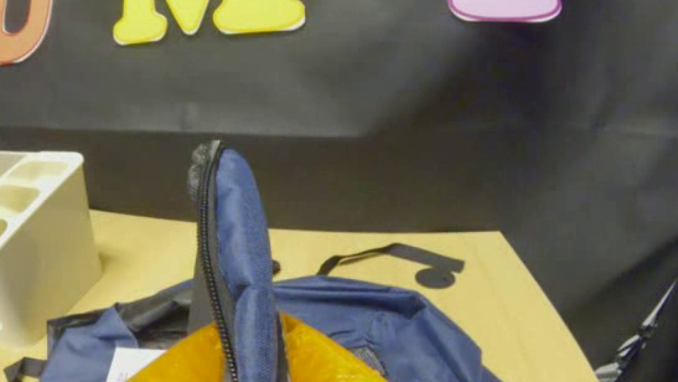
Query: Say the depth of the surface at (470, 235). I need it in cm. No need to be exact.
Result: Around 66 cm.
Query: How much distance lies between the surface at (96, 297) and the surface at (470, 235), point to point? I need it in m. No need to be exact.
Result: Around 0.57 m.
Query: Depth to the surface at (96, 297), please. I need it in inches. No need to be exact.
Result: Around 17 in.
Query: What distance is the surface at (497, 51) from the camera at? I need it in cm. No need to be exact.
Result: Around 52 cm.
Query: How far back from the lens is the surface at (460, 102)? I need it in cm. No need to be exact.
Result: Around 56 cm.
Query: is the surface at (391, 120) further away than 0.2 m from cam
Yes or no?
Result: Yes.
